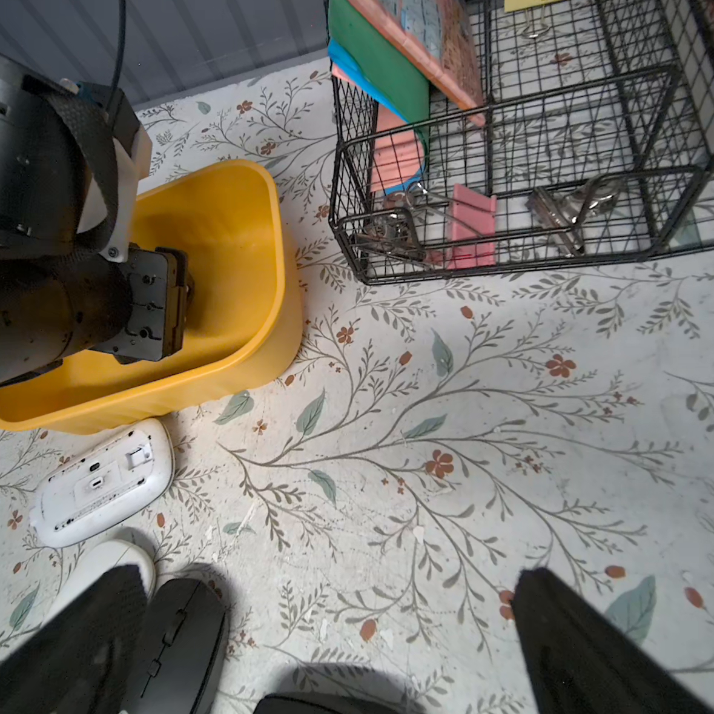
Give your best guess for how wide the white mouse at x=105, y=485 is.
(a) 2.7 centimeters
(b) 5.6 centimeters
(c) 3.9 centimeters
b
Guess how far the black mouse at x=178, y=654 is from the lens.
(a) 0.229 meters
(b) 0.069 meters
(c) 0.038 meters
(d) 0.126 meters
a
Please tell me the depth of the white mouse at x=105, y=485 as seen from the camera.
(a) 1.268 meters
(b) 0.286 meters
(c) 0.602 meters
b
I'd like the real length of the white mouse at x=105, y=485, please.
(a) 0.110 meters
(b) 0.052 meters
a
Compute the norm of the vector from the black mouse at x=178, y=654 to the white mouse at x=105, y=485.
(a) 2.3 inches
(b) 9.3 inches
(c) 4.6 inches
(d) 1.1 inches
c
